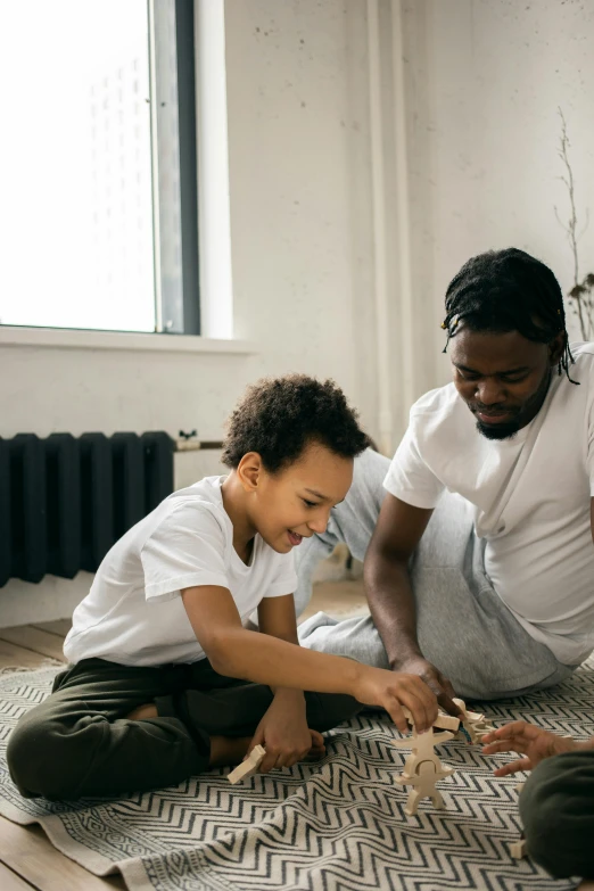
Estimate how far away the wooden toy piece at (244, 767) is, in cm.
122.2
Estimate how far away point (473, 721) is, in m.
1.284
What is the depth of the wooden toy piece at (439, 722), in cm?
113.0
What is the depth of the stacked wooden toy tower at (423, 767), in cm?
113.0
